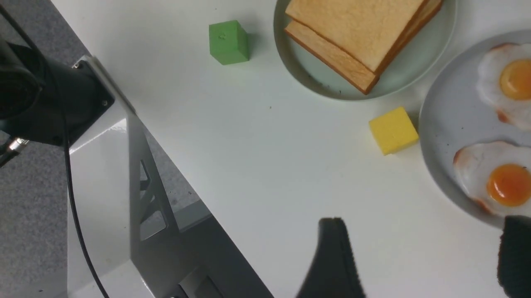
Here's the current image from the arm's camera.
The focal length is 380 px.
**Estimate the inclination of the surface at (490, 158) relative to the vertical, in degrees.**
88°.

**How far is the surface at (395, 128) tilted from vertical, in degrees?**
90°.

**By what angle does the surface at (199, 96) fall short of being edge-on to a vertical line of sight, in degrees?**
90°.

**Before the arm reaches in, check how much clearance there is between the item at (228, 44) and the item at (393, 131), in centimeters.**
16cm.

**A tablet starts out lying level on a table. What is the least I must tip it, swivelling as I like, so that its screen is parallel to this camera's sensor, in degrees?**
20°.

